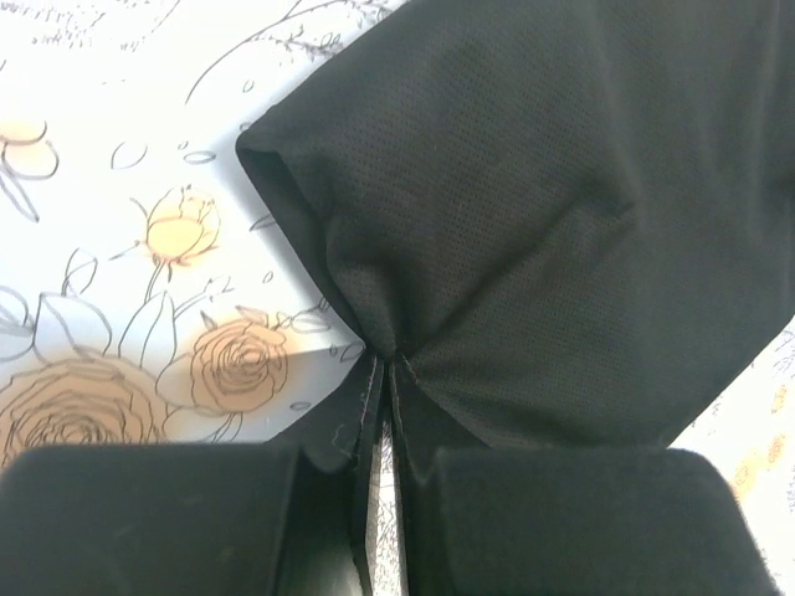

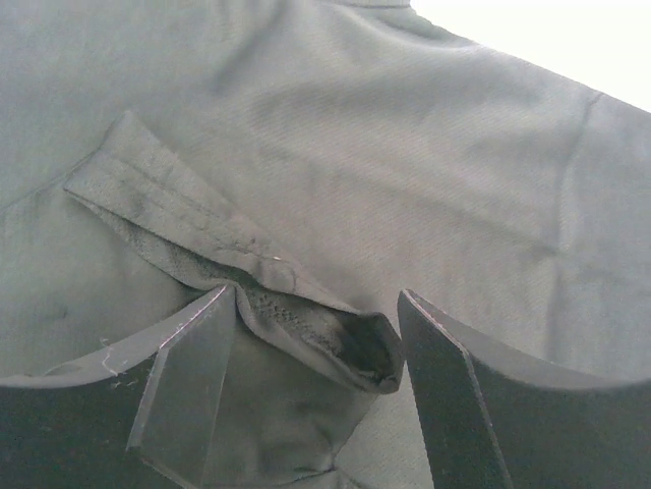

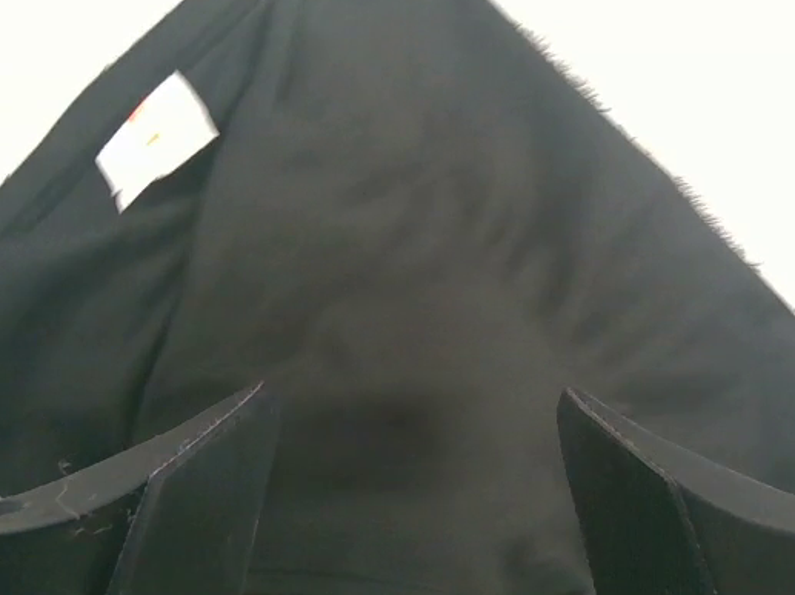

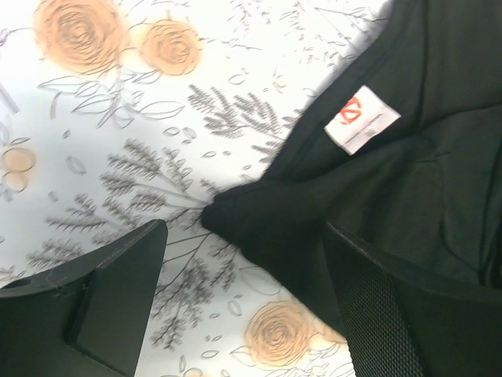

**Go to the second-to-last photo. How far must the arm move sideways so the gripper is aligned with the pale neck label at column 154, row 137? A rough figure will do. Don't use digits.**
seven centimetres left

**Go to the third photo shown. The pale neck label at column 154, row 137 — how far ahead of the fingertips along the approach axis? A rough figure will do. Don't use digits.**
seven centimetres

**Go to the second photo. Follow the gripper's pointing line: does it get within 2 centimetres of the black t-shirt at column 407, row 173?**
no

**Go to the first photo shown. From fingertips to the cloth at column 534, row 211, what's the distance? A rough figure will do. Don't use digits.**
seven centimetres

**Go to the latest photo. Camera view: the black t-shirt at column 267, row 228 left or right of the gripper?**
right

